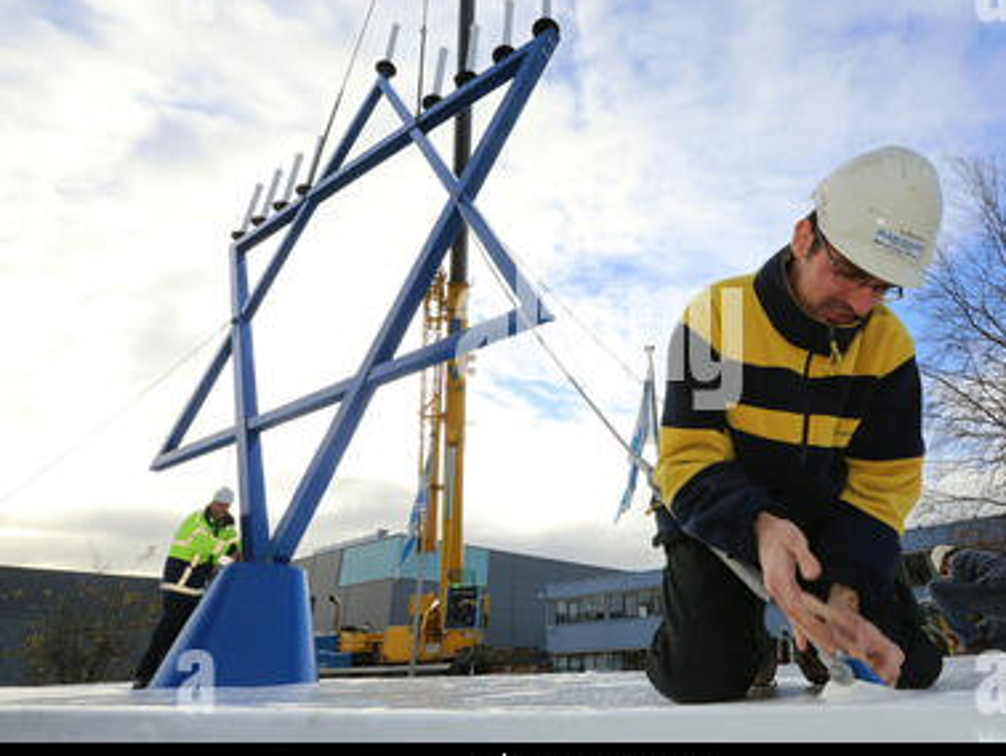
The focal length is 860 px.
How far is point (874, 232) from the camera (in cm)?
155.0
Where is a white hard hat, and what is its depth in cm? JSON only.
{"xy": [882, 214], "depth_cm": 155.2}
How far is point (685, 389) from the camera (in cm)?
175.4
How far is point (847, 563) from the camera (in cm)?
177.2
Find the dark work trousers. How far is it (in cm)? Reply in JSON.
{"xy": [738, 634], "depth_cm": 179.8}
